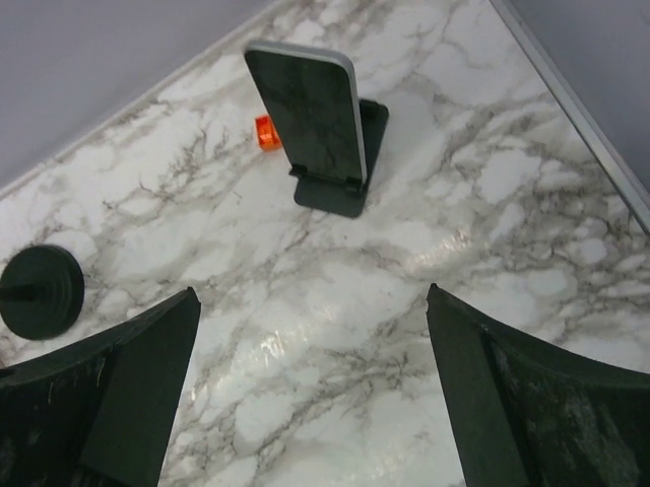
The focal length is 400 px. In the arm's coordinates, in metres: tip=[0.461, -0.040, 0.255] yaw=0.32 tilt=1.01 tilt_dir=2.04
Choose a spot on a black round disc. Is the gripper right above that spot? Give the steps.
Black round disc: at (48, 268)
Spot straight below the gripper: (381, 294)
Gap right in the picture ≈ -0.372 m
Gap up in the picture ≈ 0.034 m
Picture right, in the arm's axes = (cos(yaw), sin(yaw)) = (cos(0.32), sin(0.32)) = (0.949, 0.315)
Picture up, in the arm's axes = (-sin(yaw), cos(yaw)) = (-0.315, 0.949)
Move = gap right × picture right + gap up × picture up = -0.372 × (0.949, 0.315) + 0.034 × (-0.315, 0.949) = (-0.364, -0.085) m
Goal = tip + move = (0.461, -0.040) + (-0.364, -0.085) = (0.097, -0.125) m
Distance to move = √((-0.364)² + (-0.085)²) = 0.374 m
Lined up (within 0.02 m)? 0.374 ≥ 0.02, so no
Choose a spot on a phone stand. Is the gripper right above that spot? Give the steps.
Phone stand: at (341, 198)
Spot straight below the gripper: (381, 294)
Gap right in the picture ≈ -0.035 m
Gap up in the picture ≈ 0.093 m
Picture right, in the arm's axes = (cos(yaw), sin(yaw)) = (cos(0.32), sin(0.32)) = (0.949, 0.315)
Picture up, in the arm's axes = (-sin(yaw), cos(yaw)) = (-0.315, 0.949)
Move = gap right × picture right + gap up × picture up = -0.035 × (0.949, 0.315) + 0.093 × (-0.315, 0.949) = (-0.063, 0.077) m
Goal = tip + move = (0.461, -0.040) + (-0.063, 0.077) = (0.398, 0.037) m
Distance to move = √((-0.063)² + 0.077²) = 0.099 m
Lined up (within 0.02 m)? 0.099 ≥ 0.02, so no
